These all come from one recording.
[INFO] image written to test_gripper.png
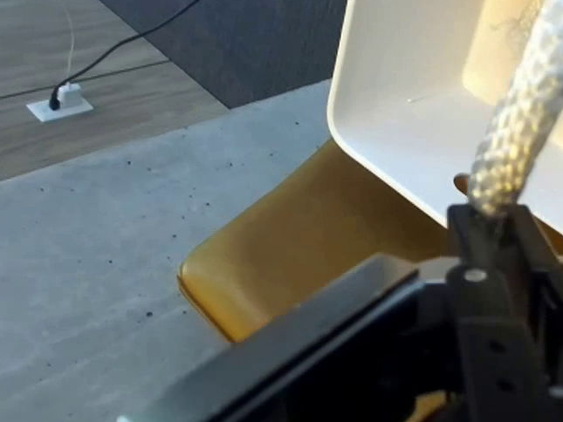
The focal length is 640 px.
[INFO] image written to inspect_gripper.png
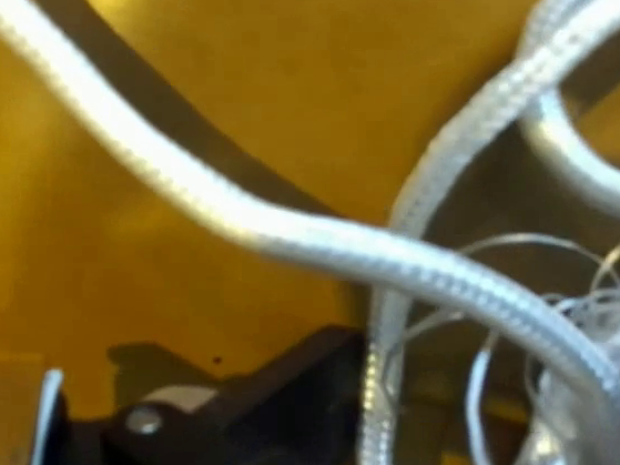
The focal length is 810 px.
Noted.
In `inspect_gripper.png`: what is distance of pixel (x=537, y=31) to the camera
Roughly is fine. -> Around 13 centimetres.
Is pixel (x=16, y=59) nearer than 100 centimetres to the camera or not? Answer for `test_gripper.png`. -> No.
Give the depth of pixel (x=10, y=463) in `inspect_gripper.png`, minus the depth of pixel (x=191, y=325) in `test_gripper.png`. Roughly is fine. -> -53 centimetres.
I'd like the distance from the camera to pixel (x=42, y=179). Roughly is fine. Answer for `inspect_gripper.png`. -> Around 15 centimetres.
